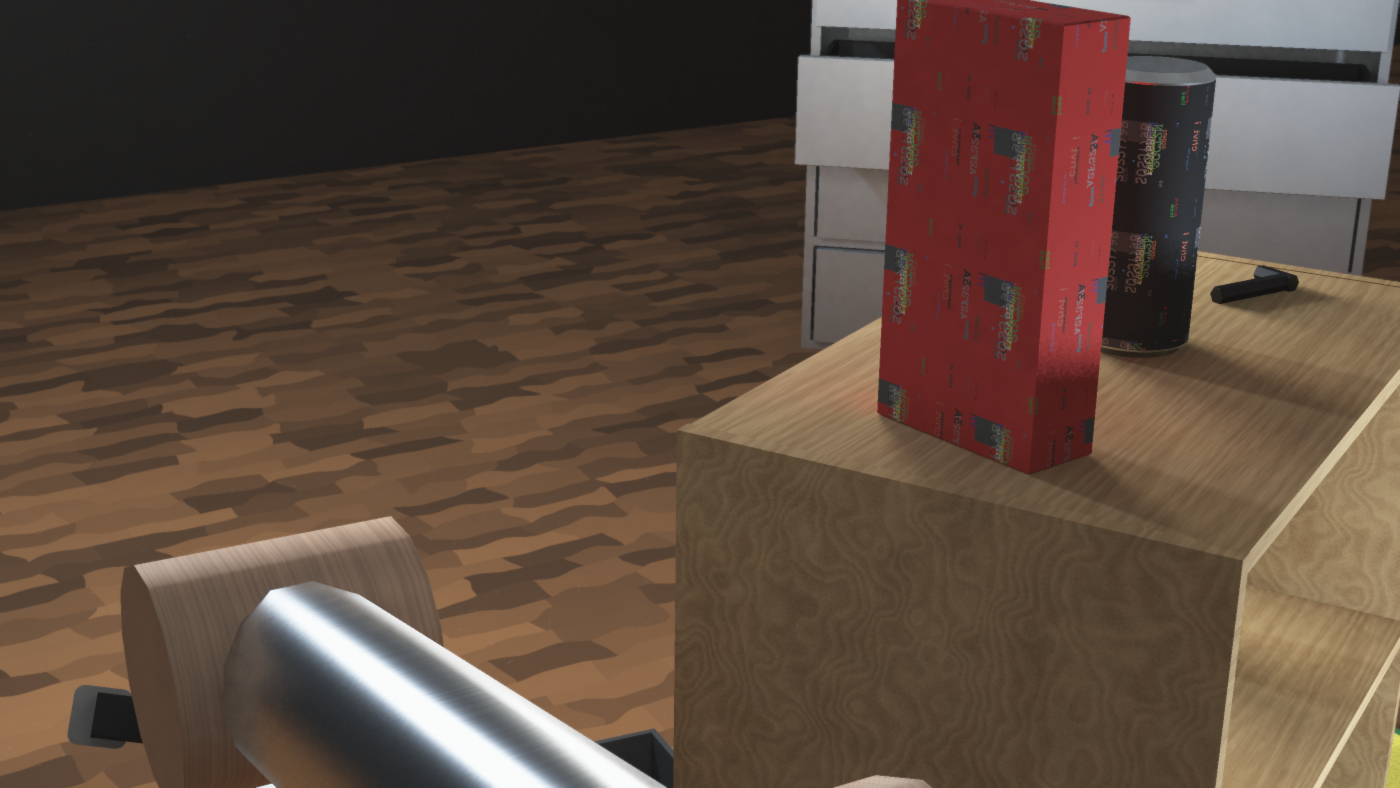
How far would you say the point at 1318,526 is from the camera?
1.066 meters

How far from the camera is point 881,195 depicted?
263.0 cm

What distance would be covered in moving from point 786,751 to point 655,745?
0.766m

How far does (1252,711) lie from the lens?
95.7cm

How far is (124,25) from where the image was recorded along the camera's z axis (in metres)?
3.444

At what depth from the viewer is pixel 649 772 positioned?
157.4cm

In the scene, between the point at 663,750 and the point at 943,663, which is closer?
the point at 943,663

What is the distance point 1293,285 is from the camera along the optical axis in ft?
3.263

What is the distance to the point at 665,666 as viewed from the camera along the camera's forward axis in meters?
1.815

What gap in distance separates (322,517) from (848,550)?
146.5 centimetres

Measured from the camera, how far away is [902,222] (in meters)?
0.774

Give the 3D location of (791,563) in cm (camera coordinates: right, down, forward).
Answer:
(3.8, 7.0, 77.6)

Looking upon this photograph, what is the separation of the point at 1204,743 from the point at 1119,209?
0.885 ft

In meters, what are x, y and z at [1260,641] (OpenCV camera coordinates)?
(0.306, 0.135, 1.030)

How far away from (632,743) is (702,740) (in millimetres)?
743

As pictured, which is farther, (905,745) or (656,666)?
(656,666)

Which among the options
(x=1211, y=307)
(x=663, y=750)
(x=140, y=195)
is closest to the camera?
(x=1211, y=307)
